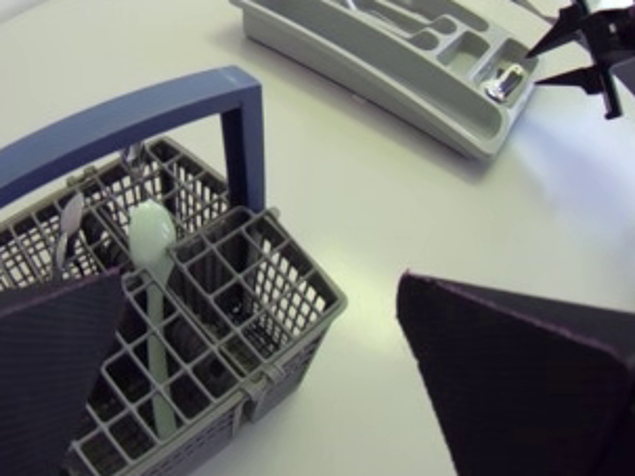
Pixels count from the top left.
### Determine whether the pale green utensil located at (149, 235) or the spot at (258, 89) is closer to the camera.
spot at (258, 89)

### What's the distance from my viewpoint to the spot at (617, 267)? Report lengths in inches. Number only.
17

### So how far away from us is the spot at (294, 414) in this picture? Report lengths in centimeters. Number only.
30

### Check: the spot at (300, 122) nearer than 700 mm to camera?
yes

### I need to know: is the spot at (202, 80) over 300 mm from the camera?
no

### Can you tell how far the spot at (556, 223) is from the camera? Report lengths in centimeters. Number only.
45

